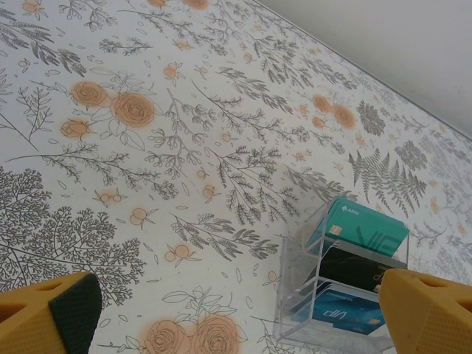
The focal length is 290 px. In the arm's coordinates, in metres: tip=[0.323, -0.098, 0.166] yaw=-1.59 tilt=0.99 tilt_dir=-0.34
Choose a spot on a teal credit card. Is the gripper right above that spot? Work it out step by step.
Teal credit card: at (352, 223)
Where the gripper would land: (149, 308)
Gap right in the image ≈ 0.161 m
Gap up in the image ≈ 0.070 m
Image right, in the arm's axes = (cos(yaw), sin(yaw)) = (cos(-1.59), sin(-1.59)) = (-0.019, -1.000)
Image up, in the arm's axes = (-sin(yaw), cos(yaw)) = (1.000, -0.019)
Move = gap right * image right + gap up * image up = 0.161 * (-0.019, -1.000) + 0.070 * (1.000, -0.019) = (0.067, -0.162) m
New position = tip + move = (0.323, -0.098) + (0.067, -0.162) = (0.390, -0.260) m
Length of the move = sqrt(0.067^2 + (-0.162)^2) = 0.175 m
Lined up (within 0.02 m)? 0.175 >= 0.02, so no
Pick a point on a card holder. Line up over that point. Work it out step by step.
Card holder: at (325, 320)
Where the gripper would land: (149, 308)
Gap right in the image ≈ 0.155 m
Gap up in the image ≈ -0.008 m
Image right, in the arm's axes = (cos(yaw), sin(yaw)) = (cos(-1.59), sin(-1.59)) = (-0.019, -1.000)
Image up, in the arm's axes = (-sin(yaw), cos(yaw)) = (1.000, -0.019)
Move = gap right * image right + gap up * image up = 0.155 * (-0.019, -1.000) + (-0.008) * (1.000, -0.019) = (-0.011, -0.155) m
New position = tip + move = (0.323, -0.098) + (-0.011, -0.155) = (0.312, -0.253) m
Length of the move = sqrt((-0.011)^2 + (-0.155)^2) = 0.155 m
Already lined up (within 0.02 m)? 0.155 >= 0.02, so no
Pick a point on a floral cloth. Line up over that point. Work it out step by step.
Floral cloth: at (175, 132)
Where the gripper would land: (149, 308)
Gap right in the image ≈ 0.005 m
Gap up in the image ≈ 0.162 m
Image right, in the arm's axes = (cos(yaw), sin(yaw)) = (cos(-1.59), sin(-1.59)) = (-0.019, -1.000)
Image up, in the arm's axes = (-sin(yaw), cos(yaw)) = (1.000, -0.019)
Move = gap right * image right + gap up * image up = 0.005 * (-0.019, -1.000) + 0.162 * (1.000, -0.019) = (0.162, -0.008) m
New position = tip + move = (0.323, -0.098) + (0.162, -0.008) = (0.485, -0.106) m
Length of the move = sqrt(0.162^2 + (-0.008)^2) = 0.162 m
Already lined up (within 0.02 m)? 0.162 >= 0.02, so no
